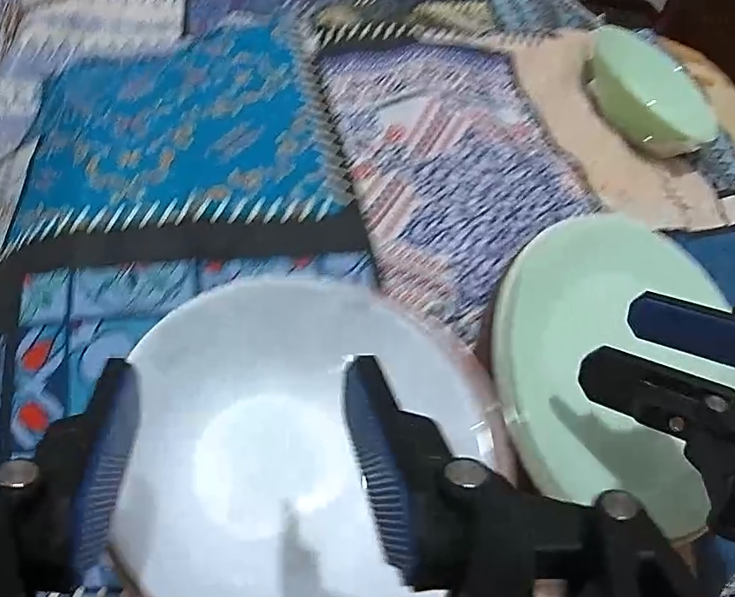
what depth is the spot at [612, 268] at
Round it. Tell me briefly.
Looks like 30 centimeters.
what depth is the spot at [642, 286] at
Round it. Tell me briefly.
Looks like 30 centimeters.
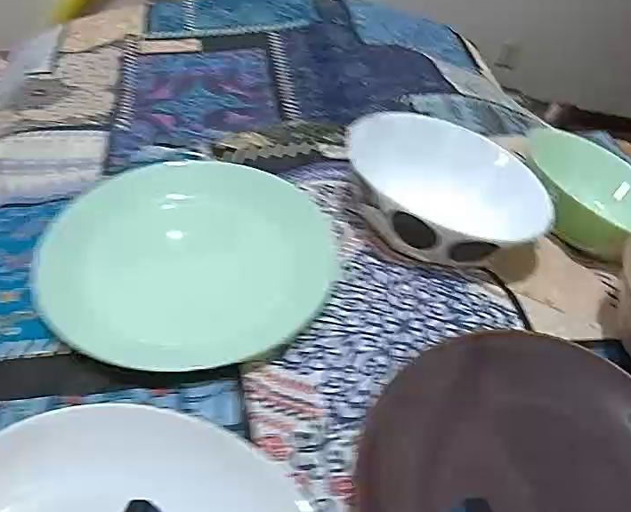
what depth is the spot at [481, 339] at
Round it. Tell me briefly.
Looks like 28 centimeters.
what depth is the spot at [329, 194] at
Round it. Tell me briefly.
Looks like 39 centimeters.
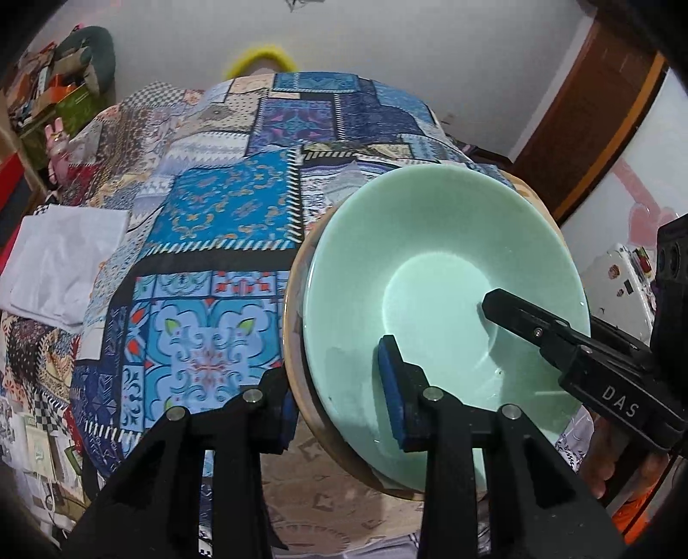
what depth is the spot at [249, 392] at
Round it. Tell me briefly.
Looks like 8 centimeters.
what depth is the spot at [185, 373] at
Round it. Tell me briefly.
Looks like 19 centimeters.
